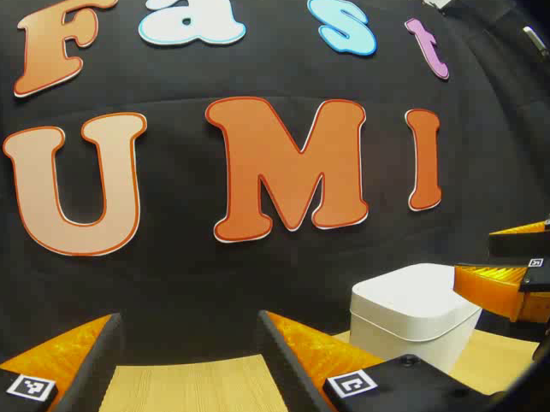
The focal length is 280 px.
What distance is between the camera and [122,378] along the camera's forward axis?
0.413 metres

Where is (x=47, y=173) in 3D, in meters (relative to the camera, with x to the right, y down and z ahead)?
(-0.408, -0.068, 0.370)

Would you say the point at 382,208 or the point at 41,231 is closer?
the point at 41,231

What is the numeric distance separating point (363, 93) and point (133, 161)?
0.528 meters

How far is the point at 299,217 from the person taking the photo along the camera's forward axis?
53.7 cm

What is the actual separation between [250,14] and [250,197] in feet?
1.550

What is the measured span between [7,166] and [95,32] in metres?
0.384

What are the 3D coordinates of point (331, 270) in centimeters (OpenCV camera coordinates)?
(13.1, 15.7, 58.5)

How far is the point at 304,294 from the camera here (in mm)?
568

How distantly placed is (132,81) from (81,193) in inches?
10.38

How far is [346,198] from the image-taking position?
57.3cm

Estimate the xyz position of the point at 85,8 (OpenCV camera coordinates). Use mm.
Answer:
(-376, -530, 353)

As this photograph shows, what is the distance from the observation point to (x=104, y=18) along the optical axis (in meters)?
0.380

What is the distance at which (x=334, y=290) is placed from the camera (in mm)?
598

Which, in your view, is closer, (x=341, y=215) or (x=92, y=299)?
(x=92, y=299)

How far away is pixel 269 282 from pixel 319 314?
17.6 centimetres

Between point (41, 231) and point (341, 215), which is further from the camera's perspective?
point (341, 215)

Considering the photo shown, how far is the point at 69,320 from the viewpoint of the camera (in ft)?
1.298

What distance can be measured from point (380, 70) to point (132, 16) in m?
0.589

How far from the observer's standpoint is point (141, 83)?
42.1cm

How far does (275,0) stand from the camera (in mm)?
502
